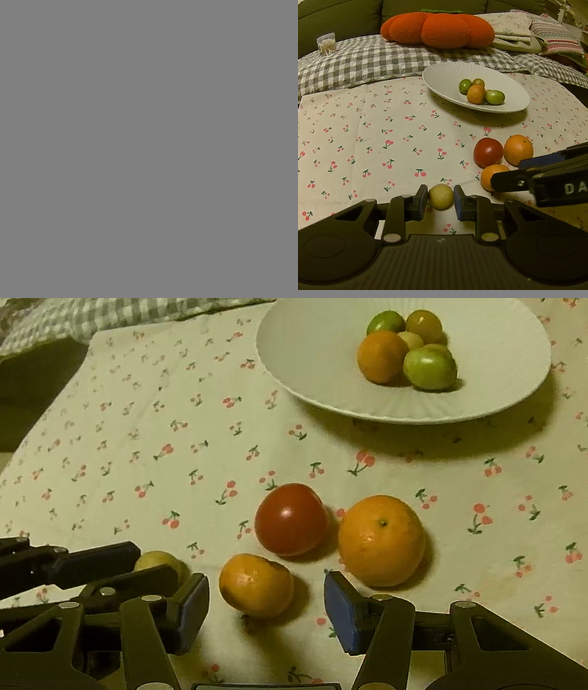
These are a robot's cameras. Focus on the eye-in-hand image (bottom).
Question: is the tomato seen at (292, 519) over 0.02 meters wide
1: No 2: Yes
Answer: 2

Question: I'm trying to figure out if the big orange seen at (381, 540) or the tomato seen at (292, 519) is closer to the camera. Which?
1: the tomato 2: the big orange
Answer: 2

